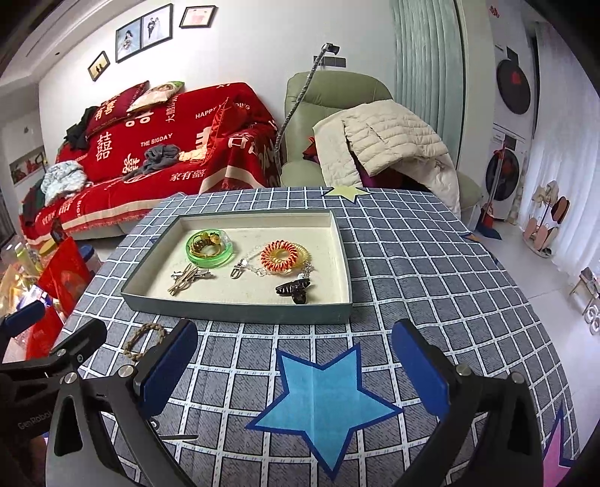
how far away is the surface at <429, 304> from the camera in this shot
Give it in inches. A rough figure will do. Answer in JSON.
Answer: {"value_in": 10}
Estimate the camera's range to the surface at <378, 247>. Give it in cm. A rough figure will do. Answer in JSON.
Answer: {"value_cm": 36}
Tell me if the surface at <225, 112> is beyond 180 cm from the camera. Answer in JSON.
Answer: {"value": false}
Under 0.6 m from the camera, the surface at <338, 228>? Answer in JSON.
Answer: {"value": true}
